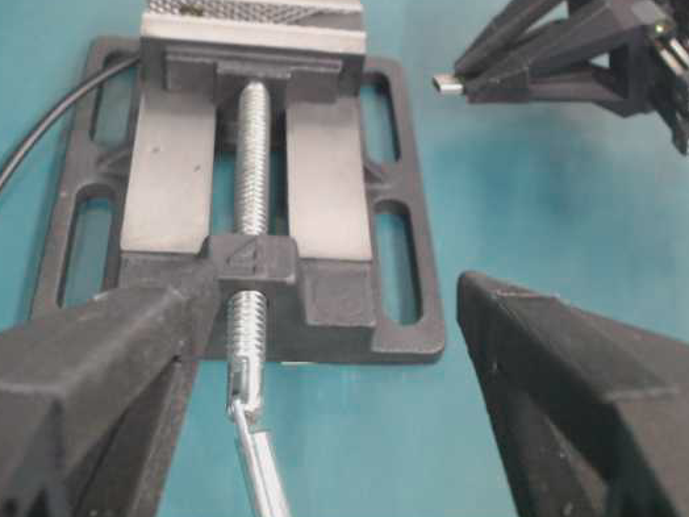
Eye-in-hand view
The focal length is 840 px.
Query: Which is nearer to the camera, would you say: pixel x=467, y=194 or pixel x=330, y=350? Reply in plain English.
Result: From the camera's viewpoint, the closer of pixel x=467, y=194 and pixel x=330, y=350 is pixel x=330, y=350.
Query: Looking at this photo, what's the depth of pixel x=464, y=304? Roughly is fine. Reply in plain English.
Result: The camera is separated from pixel x=464, y=304 by 16 cm.
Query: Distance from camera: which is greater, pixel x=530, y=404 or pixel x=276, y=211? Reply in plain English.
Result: Of pixel x=530, y=404 and pixel x=276, y=211, the one farther from the camera is pixel x=276, y=211.
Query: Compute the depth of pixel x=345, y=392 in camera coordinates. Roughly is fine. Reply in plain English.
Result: The scene depth at pixel x=345, y=392 is 34 cm.
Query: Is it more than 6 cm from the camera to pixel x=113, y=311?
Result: Yes
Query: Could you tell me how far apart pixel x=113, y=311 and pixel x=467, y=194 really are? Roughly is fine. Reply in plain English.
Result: A string stretched from pixel x=113, y=311 to pixel x=467, y=194 would measure 31 cm.
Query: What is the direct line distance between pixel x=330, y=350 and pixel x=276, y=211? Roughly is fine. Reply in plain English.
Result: As the crow flies, pixel x=330, y=350 to pixel x=276, y=211 is 8 cm.
